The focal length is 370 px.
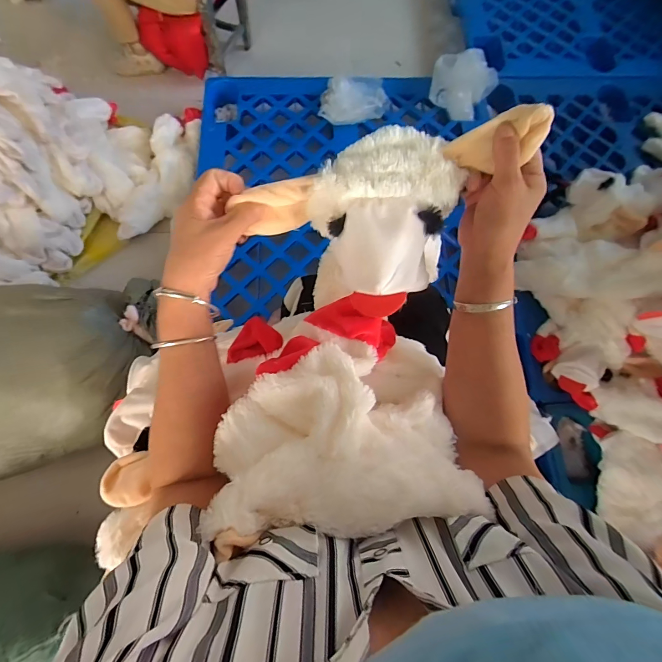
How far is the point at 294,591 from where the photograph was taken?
249 mm

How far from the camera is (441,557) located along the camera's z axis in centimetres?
27.6

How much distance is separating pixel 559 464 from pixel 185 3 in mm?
1855

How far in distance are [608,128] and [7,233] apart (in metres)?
2.291

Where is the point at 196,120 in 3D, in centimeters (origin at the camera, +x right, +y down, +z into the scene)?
(-48.7, -76.3, 132.7)

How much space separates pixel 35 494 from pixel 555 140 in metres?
2.199

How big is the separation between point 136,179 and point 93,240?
0.833ft

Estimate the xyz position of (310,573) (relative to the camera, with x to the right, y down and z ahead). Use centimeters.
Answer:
(-1.5, 17.4, 26.2)

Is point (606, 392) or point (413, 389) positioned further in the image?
point (606, 392)

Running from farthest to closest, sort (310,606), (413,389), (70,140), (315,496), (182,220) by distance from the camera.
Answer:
(70,140)
(413,389)
(182,220)
(315,496)
(310,606)

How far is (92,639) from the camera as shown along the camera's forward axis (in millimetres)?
216

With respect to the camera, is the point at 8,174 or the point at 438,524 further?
the point at 8,174

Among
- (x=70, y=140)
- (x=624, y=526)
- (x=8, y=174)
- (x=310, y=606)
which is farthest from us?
(x=70, y=140)

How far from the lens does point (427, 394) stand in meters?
0.402

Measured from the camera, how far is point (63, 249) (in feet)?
3.873

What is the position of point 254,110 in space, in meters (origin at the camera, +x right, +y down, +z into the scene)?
(-0.280, -0.811, 1.343)

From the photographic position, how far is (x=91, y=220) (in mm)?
1238

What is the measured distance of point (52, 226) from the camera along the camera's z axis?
116.8cm

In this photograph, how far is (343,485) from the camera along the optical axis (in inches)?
11.89

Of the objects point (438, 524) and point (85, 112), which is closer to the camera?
point (438, 524)

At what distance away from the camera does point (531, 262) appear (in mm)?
1067

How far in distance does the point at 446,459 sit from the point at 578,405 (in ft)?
2.645

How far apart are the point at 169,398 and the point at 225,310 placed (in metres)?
0.759
